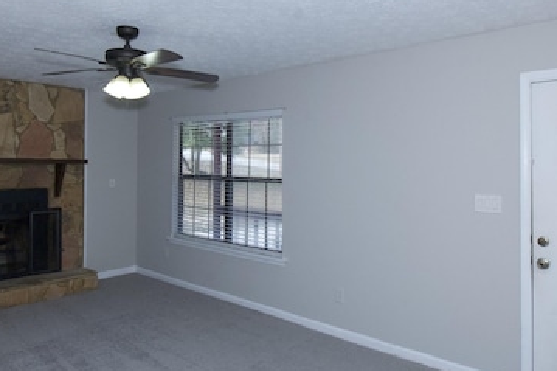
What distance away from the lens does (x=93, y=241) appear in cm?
579

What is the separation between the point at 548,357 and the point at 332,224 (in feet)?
5.91

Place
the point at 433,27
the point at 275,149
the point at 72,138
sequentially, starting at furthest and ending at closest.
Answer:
the point at 72,138 → the point at 275,149 → the point at 433,27

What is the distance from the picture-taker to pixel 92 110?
5688 millimetres

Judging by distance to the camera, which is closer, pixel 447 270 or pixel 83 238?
pixel 447 270

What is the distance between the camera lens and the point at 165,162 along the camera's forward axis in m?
5.77

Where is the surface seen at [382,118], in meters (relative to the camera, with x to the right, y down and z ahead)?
(0.85, -0.56, 3.77)

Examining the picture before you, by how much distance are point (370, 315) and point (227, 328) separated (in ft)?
4.24

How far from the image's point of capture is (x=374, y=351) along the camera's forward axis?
151 inches

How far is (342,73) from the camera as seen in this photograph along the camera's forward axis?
13.1 feet

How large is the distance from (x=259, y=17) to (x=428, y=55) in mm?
1424

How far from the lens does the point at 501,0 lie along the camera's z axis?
2.59m

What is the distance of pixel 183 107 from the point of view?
5447 mm

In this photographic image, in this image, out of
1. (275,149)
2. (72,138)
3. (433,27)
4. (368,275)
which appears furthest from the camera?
(72,138)

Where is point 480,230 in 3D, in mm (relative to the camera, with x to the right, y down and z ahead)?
(1420, 311, 3316)

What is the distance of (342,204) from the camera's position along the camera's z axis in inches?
160

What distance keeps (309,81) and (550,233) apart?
2.28 meters

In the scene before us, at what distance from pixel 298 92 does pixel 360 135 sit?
81cm

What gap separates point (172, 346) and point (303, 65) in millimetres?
2729

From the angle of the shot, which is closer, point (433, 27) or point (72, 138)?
point (433, 27)

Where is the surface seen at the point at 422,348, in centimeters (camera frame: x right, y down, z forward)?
(110, 124, 362)

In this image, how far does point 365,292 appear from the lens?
393 centimetres

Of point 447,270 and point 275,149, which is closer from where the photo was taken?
point 447,270
